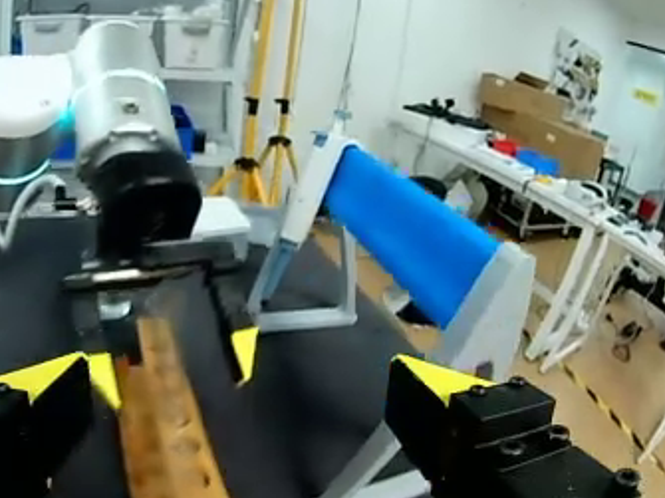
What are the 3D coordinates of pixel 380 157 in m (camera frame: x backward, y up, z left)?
(-3.034, 0.661, -0.363)

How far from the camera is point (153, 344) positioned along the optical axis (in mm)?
361

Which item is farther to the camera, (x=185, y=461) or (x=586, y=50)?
(x=586, y=50)

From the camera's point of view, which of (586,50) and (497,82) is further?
(586,50)

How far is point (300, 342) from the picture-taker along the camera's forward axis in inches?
21.38

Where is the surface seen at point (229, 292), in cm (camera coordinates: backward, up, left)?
(-30.3, -3.3, 7.6)

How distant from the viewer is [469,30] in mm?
2893

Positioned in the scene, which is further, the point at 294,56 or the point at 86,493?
the point at 294,56

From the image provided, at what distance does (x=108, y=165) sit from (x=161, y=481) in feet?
0.884

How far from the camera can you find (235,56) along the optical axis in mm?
2053

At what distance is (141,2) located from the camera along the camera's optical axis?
5.630 feet

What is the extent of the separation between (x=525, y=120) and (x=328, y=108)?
5.247 feet

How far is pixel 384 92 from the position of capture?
279.2 centimetres

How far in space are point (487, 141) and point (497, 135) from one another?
6.01 inches

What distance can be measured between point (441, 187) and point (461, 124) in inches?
20.65

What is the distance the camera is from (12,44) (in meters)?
1.249

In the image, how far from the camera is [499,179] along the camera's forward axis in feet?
6.204

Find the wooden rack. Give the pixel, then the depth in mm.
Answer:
(175, 449), 271 mm
